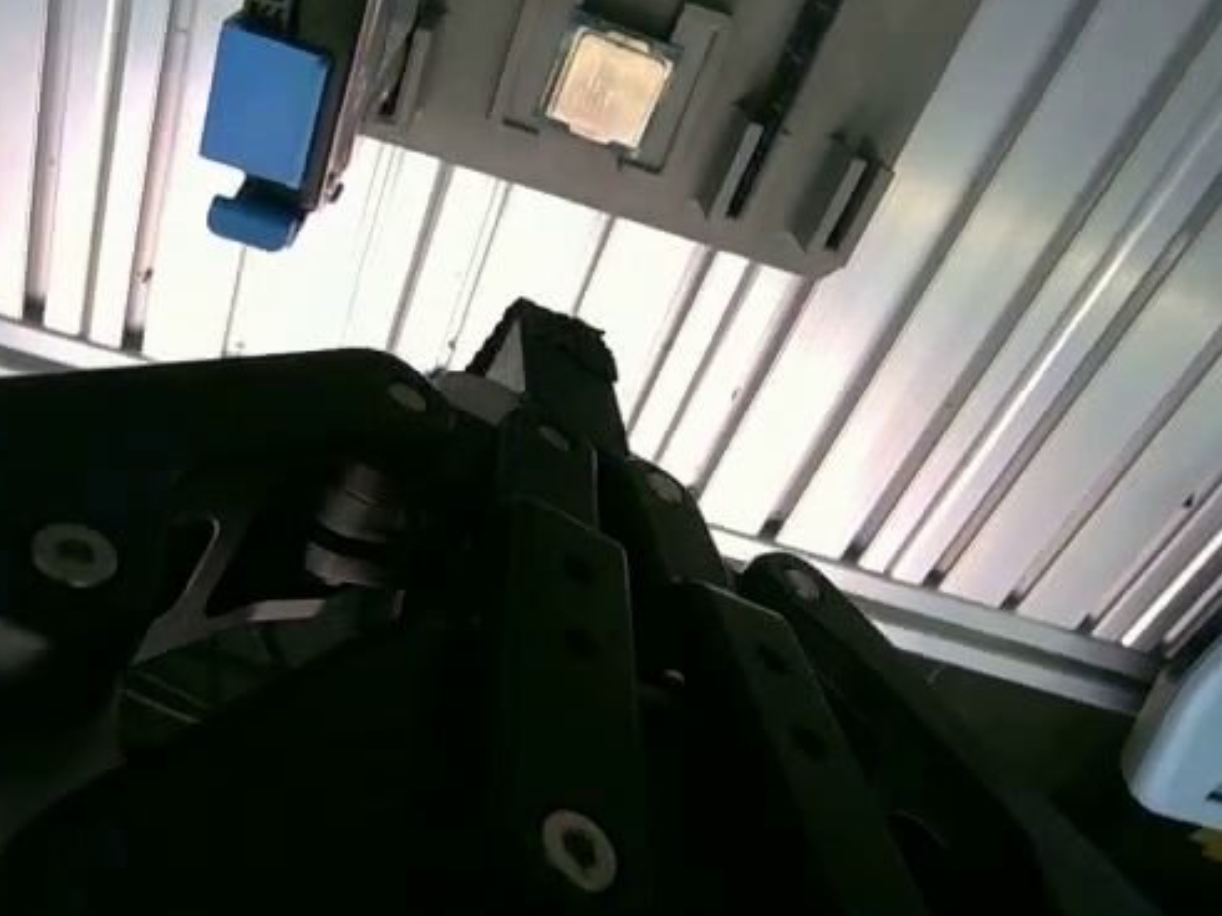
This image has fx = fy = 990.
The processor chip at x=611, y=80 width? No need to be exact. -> roughly 3 centimeters
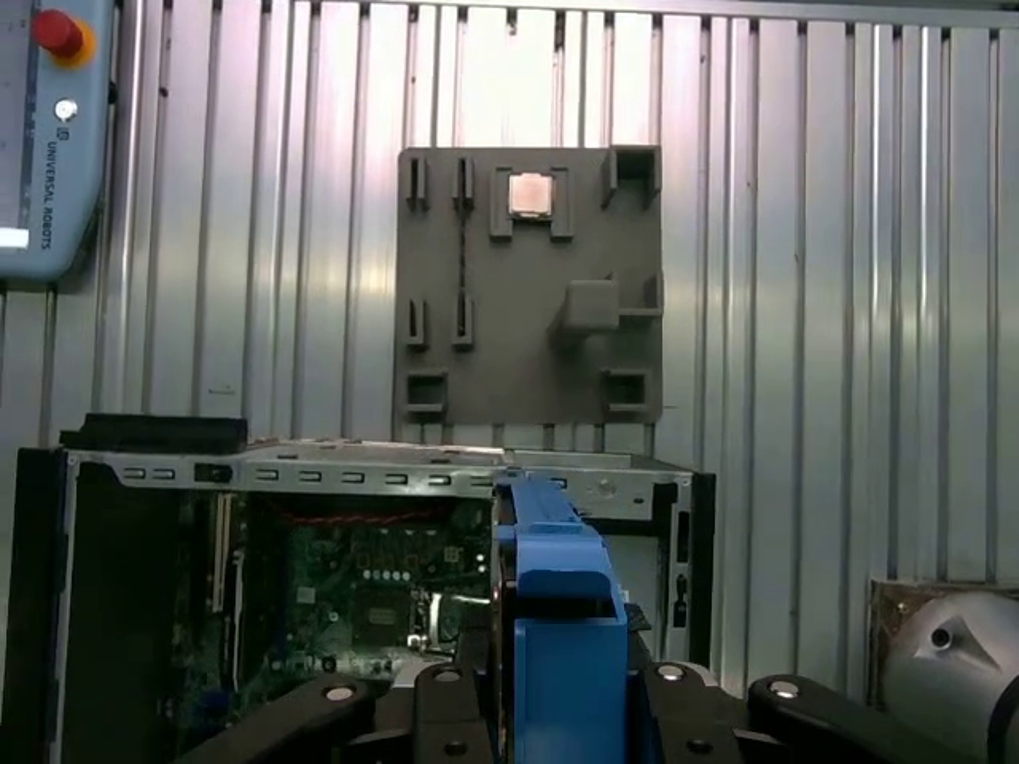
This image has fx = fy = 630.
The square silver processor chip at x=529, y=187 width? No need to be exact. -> roughly 3 centimeters
